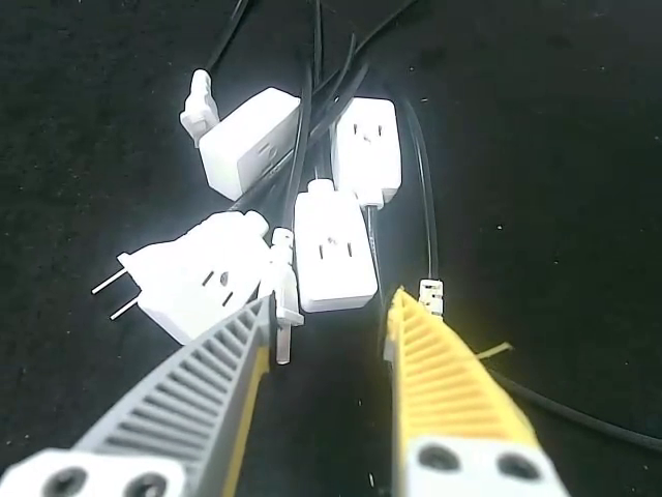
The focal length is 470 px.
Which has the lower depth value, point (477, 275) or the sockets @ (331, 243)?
sockets @ (331, 243)

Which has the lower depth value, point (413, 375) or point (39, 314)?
point (413, 375)

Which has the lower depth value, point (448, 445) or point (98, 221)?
point (448, 445)

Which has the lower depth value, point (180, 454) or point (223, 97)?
point (180, 454)

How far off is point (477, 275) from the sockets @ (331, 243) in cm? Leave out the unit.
7.8

